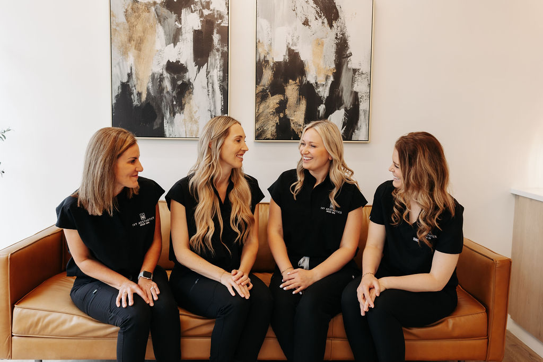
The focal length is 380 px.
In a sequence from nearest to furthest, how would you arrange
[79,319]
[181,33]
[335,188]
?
[79,319] < [335,188] < [181,33]

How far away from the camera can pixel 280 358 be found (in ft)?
6.39

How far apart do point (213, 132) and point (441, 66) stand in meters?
1.77

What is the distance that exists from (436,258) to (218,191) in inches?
46.9

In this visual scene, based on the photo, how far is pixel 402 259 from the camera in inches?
78.9

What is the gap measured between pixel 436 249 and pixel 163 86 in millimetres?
2008

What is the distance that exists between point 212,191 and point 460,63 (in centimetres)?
200

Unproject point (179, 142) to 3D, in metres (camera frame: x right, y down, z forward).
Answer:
(-0.66, -0.28, 2.75)

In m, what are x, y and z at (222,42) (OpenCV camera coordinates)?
(-0.34, -0.96, 2.64)

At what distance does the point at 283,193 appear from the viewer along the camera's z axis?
7.38 ft

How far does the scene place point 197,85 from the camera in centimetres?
266

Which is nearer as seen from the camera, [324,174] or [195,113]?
[324,174]

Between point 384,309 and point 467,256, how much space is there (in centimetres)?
72

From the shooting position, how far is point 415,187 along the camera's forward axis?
74.9 inches

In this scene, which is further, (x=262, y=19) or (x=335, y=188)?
(x=262, y=19)

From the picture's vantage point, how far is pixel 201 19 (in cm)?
262

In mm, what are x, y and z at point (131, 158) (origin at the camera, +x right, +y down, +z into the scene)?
(-701, -114, 1905)

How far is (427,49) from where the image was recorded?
2.72 meters

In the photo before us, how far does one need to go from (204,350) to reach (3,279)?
1.05m

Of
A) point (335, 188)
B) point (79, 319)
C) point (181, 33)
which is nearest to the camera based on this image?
point (79, 319)

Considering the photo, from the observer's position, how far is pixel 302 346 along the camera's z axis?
1.79 m

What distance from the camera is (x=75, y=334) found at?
188 centimetres

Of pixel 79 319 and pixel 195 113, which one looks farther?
pixel 195 113
